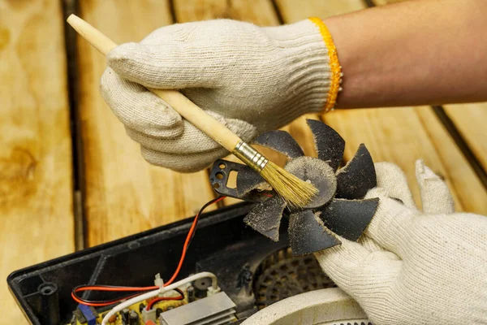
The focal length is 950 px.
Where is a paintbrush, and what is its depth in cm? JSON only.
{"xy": [216, 129], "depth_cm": 62.9}
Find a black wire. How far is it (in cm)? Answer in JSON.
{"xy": [141, 291], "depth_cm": 68.7}
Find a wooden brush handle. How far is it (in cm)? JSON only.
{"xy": [165, 94], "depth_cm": 63.8}
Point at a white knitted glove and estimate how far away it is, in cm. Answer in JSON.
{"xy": [216, 84], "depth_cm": 65.0}
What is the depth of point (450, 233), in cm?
57.6
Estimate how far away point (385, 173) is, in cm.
65.7
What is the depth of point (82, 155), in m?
0.84
